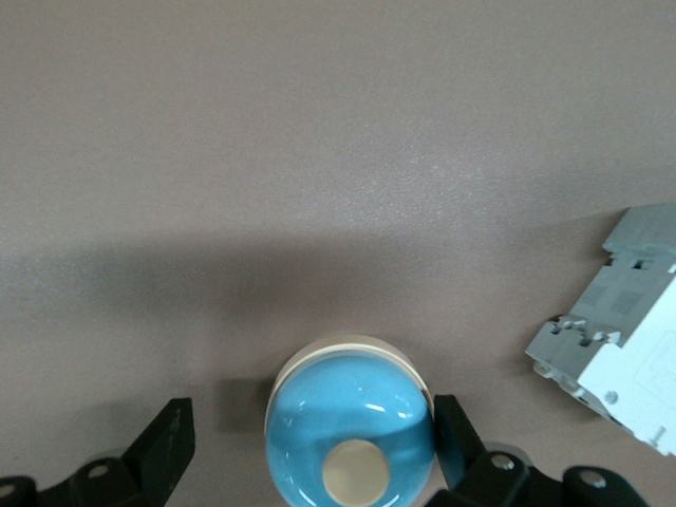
(1) in the cam frame, jaws up or down toward the grey breaker seen at (623,349)
Tell me briefly.
Solution: Up, toward the grey breaker seen at (623,349).
(2) The grey breaker seen at (623,349), left or right of the fingertips, and how much (metres)? Tell me briefly.
Solution: 0.099 m right, more or less.
(3) Left or right of the gripper: the blue dome bell seen at (349,438)? Tell me briefly.
Solution: Should be right.
